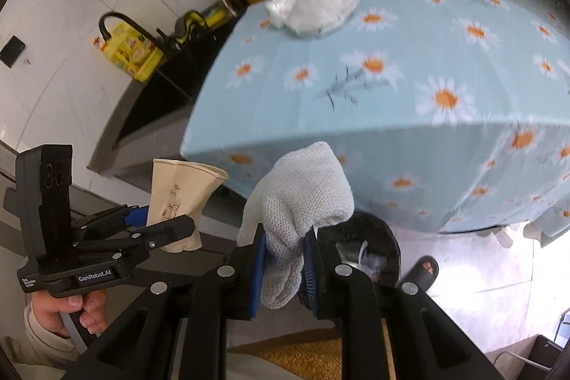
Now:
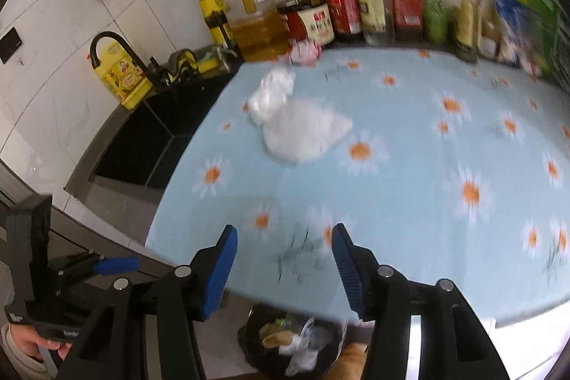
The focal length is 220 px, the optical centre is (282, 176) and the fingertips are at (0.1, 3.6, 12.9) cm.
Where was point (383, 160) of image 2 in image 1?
[393, 20]
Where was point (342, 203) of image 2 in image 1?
[370, 46]
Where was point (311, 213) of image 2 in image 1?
[346, 57]
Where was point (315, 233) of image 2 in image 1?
[354, 67]
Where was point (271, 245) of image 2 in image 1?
[316, 86]
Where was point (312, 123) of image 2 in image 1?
out of view
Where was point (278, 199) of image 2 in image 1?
[312, 58]
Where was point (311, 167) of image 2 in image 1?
[334, 34]
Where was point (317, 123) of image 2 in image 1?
out of view
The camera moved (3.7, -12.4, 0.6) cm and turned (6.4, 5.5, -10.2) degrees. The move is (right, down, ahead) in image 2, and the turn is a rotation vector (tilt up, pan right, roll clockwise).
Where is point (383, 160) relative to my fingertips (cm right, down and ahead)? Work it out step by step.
Same point in image 1: (393, 20)
Lens distortion: too large to triangulate
Depth ≈ 21.4 cm
Right of the camera ≈ 10.7 cm
Down from the camera ≈ -1.6 cm
Offset = (right, down, depth) - fingertips = (10.7, -1.6, 21.4) - (0.1, 3.6, 12.9) = (10.6, -5.2, 8.5) cm
Between the fingers? no
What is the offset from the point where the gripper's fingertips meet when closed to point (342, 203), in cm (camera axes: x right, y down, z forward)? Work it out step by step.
Same point in image 1: (370, 46)
Lens distortion: too large to triangulate
Depth ≈ 20.3 cm
Right of the camera ≈ 5.7 cm
Down from the camera ≈ 2.6 cm
Offset = (right, down, depth) - fingertips = (5.7, 2.6, 20.3) - (0.1, 3.6, 12.9) = (5.6, -1.0, 7.4) cm
Between the fingers? no
